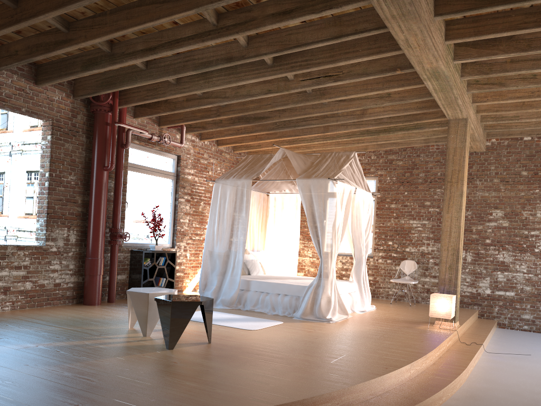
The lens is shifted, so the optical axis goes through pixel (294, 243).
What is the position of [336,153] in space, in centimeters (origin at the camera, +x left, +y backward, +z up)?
(-71, -776, 149)

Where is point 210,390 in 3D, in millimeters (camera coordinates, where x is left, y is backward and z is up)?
(623, -3495, -1102)

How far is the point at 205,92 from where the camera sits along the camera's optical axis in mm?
7259

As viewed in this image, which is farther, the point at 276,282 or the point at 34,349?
the point at 276,282

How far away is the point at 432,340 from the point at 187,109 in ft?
16.6

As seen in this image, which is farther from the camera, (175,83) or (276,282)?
(276,282)

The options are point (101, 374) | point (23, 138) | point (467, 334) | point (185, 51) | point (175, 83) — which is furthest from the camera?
point (23, 138)

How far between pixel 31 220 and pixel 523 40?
24.4 m

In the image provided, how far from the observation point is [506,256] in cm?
902

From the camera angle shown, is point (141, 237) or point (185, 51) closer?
point (185, 51)

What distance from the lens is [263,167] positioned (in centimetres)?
801

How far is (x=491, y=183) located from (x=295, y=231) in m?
3.96

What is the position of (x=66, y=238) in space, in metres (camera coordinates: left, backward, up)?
(3.39, -6.96, 0.07)

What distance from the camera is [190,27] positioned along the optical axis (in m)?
5.16

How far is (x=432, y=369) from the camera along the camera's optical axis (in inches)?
200

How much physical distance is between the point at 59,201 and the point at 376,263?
20.8 ft

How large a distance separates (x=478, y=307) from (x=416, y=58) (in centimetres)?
593

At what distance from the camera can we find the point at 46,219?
6.66 meters

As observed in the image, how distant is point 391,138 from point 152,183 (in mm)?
4767

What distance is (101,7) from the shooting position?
16.0 feet

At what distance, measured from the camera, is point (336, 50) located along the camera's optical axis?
562cm

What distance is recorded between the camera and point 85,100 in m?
7.12

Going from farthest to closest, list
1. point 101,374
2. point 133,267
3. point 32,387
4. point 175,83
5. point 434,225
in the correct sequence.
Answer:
point 434,225 > point 133,267 > point 175,83 > point 101,374 > point 32,387
